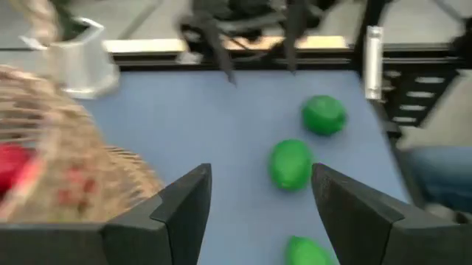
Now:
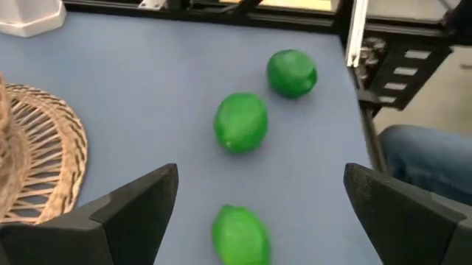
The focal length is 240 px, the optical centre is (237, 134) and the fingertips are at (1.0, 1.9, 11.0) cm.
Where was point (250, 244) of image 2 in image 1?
out of view
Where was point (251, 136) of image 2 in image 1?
[302, 176]
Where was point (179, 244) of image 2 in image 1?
out of view
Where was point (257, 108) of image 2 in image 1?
[303, 153]
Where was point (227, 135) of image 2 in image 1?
[283, 178]
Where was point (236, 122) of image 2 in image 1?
[288, 167]
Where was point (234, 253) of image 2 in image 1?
out of view
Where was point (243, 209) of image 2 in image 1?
[306, 239]
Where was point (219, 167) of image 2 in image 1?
[277, 203]
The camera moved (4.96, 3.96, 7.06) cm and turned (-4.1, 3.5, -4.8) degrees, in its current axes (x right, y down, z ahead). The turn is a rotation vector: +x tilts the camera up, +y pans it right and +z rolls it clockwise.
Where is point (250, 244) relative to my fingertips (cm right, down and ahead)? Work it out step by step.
Same point in image 1: out of view, so can't triangulate
Estimated depth ≈ 20.2 cm
Right of the camera = (x − centre x) × depth ÷ focal length = (250 − 237) × 20.2 ÷ 240 = 1.1 cm
Down from the camera = (y − centre y) × depth ÷ focal length = (244 − 134) × 20.2 ÷ 240 = 9.3 cm
From the fingertips = (right, down, depth) − fingertips = (1.1, 9.3, 20.2) − (1.0, 1.9, 11.0) = (0.1, 7.4, 9.2) cm
Would closing now pinch that exact spot? no
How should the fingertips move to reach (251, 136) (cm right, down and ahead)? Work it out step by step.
Same point in image 1: (302, 176)
Lens distortion: small
Without the rotation = (302, 176) rotated by (4.1, -3.5, 4.8) degrees = (283, 163)
Disparity in x = 283 − 251 = 32 px
Pixels from centre = 283 − 237 = 46 px
Depth = (focal length × move right − pixels from centre × move ahead) ÷ disparity = (240 × 4.96 − 46 × 7.06) ÷ 32 = (1190.4 − 324.76) ÷ 32 = 865.64 ÷ 32 = 27.1 cm
Right of the camera = (x − centre x) × depth ÷ focal length = (251 − 237) × 27.1 ÷ 240 = 1.6 cm
Down from the camera = (y − centre y) × depth ÷ focal length = (136 − 134) × 27.1 ÷ 240 = 0.2 cm
From the fingertips = (right, down, depth) − fingertips = (1.6, 0.2, 27.1) − (1.0, 1.9, 11.0) = (0.6, -1.7, 16.1) cm
Would closing now pinch that exact spot? no
